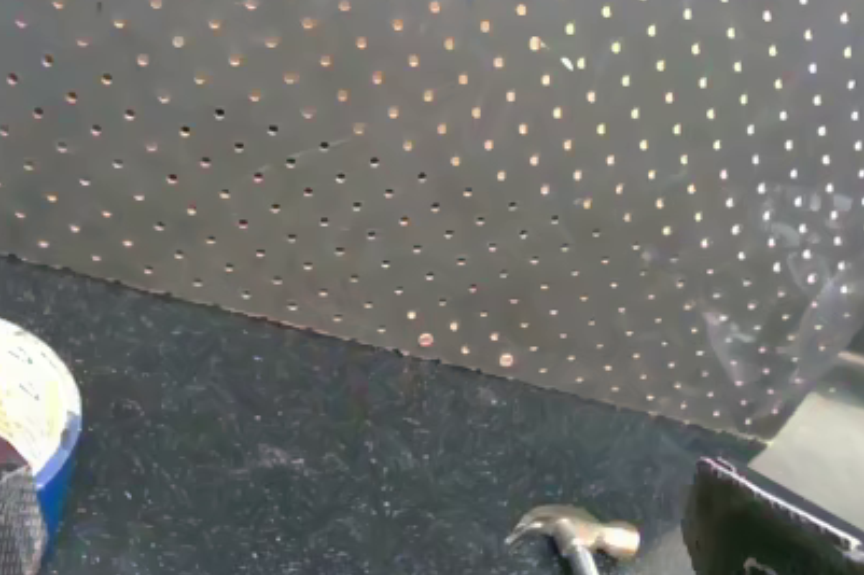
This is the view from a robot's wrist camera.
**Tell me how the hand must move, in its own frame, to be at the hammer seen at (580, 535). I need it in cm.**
9.2 centimetres right, then 18.0 centimetres down, then 14.3 centimetres forward

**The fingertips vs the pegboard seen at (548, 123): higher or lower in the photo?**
lower

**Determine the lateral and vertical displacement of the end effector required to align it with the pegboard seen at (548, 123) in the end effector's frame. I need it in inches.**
3.3 inches right, then 1.2 inches down

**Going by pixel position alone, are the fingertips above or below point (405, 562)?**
above

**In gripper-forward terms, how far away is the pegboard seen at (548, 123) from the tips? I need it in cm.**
26.0 centimetres

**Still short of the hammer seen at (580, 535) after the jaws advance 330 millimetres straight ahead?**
no

